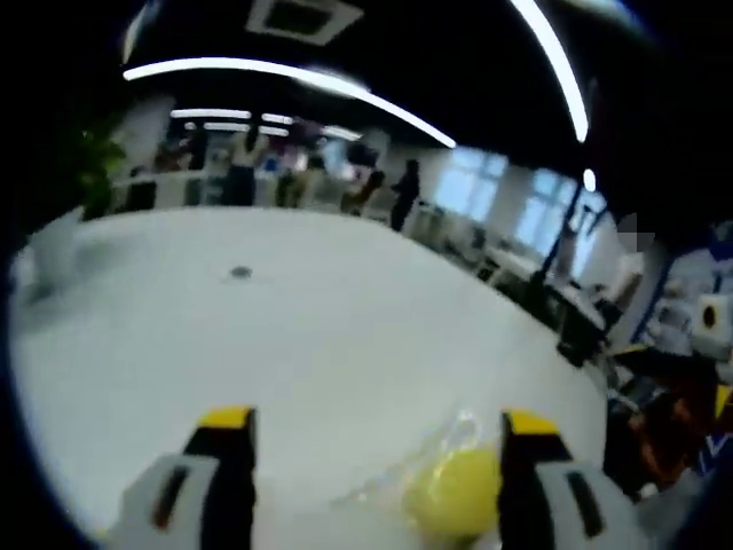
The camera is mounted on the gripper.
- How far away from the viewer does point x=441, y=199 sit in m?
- roughly 4.439 meters
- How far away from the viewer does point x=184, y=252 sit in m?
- roughly 0.342 meters
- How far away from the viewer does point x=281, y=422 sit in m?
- roughly 0.169 meters
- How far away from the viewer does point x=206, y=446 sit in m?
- roughly 0.060 meters
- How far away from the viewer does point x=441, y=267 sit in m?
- roughly 0.741 meters
